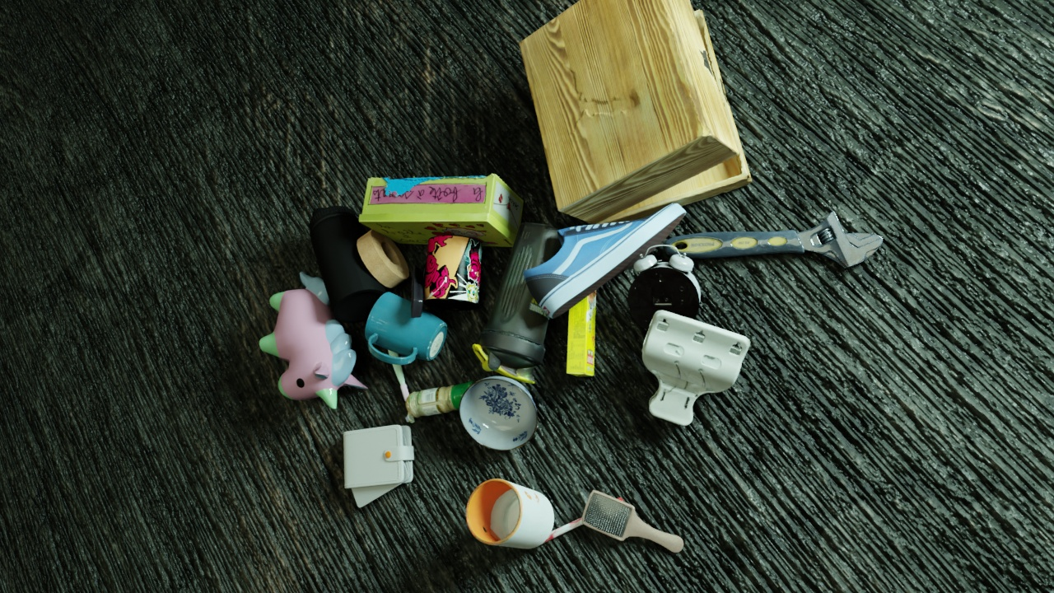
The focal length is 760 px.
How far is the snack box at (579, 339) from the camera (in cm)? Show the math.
Edges: (589, 294), (585, 376)
Real size parallel to the image plane ≈ 11.6 cm
Size in pixels = √((589 − 585)² + (376 − 294)²) = 82 px
Distance from the camera = focal length × real size ÷ size in pixels = 760 × 11.6 ÷ 82 = 107.5 cm
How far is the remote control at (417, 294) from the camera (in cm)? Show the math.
Edges: (413, 264), (414, 317)
Real size parallel to the image plane ≈ 8.0 cm
Size in pixels = √((414 − 413)² + (317 − 264)²) = 53 px
Distance from the camera = focal length × real size ÷ size in pixels = 760 × 8.0 ÷ 53 = 114.7 cm
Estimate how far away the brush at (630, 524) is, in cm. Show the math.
Edges: (585, 505), (683, 546)
Real size parallel to the image plane ≈ 13.8 cm
Size in pixels = √((683 − 585)² + (546 − 505)²) = 106 px
Distance from the camera = focal length × real size ÷ size in pixels = 760 × 13.8 ÷ 106 = 98.9 cm
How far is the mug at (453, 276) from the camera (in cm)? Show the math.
Edges: (453, 235), (453, 308)
Real size parallel to the image plane ≈ 11.1 cm
Size in pixels = 308 − 235 = 73 px
Distance from the camera = focal length × real size ÷ size in pixels = 760 × 11.1 ÷ 73 = 115.6 cm
